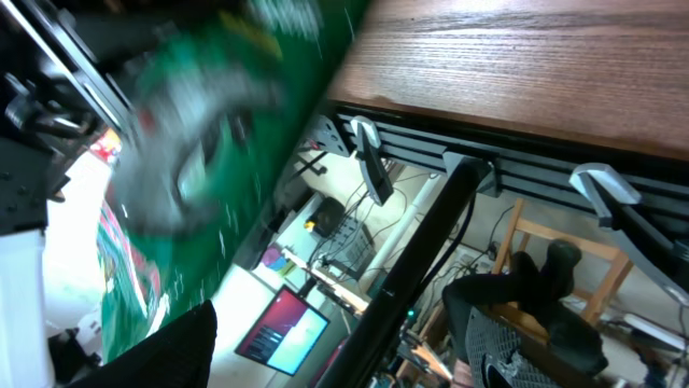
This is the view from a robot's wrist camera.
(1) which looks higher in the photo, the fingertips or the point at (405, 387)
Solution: the fingertips
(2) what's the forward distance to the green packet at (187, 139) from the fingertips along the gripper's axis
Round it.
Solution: 8 cm
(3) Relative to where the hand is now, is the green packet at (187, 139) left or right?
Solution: left
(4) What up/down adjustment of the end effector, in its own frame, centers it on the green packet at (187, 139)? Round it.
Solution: up by 3 cm
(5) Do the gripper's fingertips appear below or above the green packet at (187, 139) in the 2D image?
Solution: below
